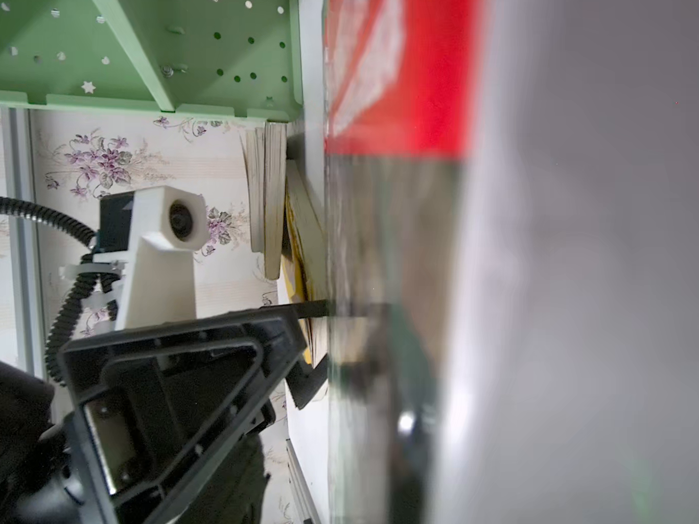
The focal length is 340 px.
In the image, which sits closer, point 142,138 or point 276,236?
point 276,236

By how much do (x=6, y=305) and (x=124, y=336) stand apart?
25.64 inches

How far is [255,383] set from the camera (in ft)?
0.440

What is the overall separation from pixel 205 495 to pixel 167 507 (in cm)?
6.9

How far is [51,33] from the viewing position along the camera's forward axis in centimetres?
27.1

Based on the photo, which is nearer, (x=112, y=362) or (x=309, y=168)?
(x=112, y=362)

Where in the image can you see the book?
[393, 87]

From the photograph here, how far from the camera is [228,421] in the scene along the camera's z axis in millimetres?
134

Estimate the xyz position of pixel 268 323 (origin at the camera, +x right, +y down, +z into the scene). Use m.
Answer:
(-0.031, 0.022, 0.133)

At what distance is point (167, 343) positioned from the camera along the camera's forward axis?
137 mm

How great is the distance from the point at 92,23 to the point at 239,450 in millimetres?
345

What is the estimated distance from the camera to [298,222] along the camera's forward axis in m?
0.316

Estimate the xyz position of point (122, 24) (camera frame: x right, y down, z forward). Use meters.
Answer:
(-0.115, -0.112, 0.176)

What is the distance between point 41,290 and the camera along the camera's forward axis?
576 millimetres

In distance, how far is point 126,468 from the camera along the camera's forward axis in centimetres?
12.2

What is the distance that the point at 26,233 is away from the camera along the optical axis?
0.568 m

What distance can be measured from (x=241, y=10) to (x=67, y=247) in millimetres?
517

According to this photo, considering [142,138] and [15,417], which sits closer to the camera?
[15,417]
